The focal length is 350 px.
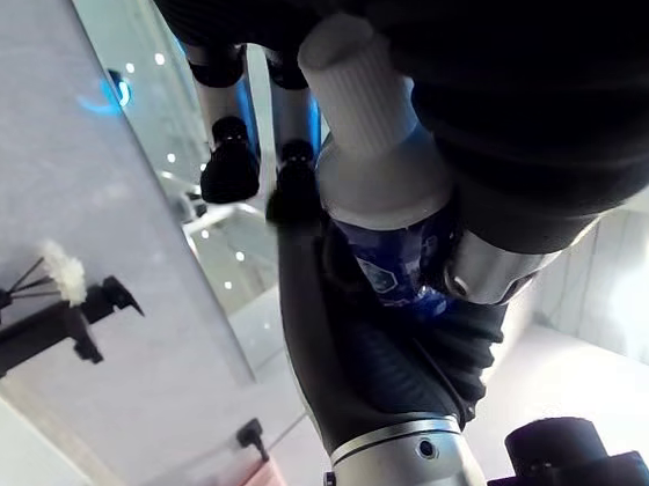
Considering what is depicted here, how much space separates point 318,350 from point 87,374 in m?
0.58

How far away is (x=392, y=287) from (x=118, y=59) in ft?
1.83

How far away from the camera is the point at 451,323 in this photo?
4.66 inches

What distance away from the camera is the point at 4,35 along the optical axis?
406 millimetres

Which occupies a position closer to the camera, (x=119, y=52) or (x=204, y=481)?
(x=119, y=52)

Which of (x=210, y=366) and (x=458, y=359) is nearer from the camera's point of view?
(x=458, y=359)

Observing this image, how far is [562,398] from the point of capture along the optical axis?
1421 mm

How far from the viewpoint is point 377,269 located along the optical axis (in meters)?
0.09

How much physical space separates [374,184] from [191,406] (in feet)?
2.46

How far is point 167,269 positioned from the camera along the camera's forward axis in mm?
594

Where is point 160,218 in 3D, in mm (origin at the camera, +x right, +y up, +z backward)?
(-265, 40, -568)

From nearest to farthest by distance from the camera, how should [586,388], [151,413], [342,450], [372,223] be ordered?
1. [372,223]
2. [342,450]
3. [151,413]
4. [586,388]

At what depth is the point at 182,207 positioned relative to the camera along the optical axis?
1.923ft

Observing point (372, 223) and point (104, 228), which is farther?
point (104, 228)

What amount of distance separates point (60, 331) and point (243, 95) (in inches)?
19.06

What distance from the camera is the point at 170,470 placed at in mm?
680

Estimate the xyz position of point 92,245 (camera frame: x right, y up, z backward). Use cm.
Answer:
(-33.8, -0.4, -51.2)

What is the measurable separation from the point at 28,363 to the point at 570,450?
63.3 cm

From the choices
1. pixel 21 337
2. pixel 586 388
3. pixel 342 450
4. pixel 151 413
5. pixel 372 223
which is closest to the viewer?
pixel 372 223

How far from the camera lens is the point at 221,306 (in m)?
0.68

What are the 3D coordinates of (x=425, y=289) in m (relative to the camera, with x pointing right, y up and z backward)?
(0.029, -0.013, -0.099)

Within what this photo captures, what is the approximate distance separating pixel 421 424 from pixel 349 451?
2.5cm

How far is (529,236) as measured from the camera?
66 mm
